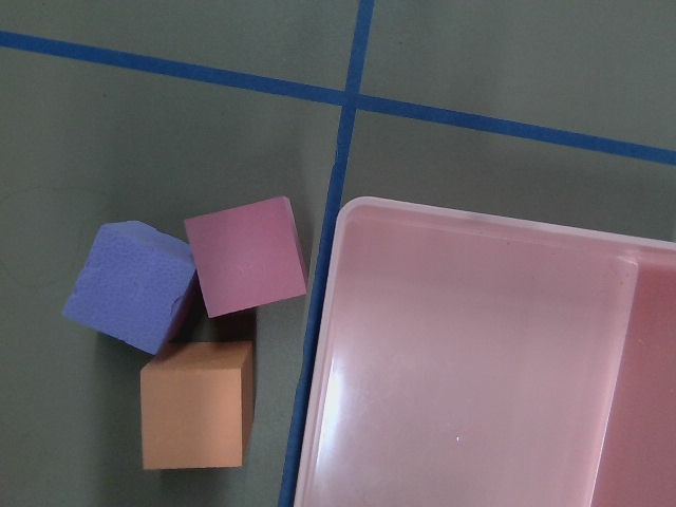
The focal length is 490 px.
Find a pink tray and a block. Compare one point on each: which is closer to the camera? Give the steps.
Pink tray: pixel (496, 363), depth ≈ 36.2 cm
Block: pixel (198, 382), depth ≈ 29.5 cm
Depths: 29.5 < 36.2
Answer: block
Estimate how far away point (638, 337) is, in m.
0.356
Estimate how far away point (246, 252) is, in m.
0.288
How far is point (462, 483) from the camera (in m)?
0.370
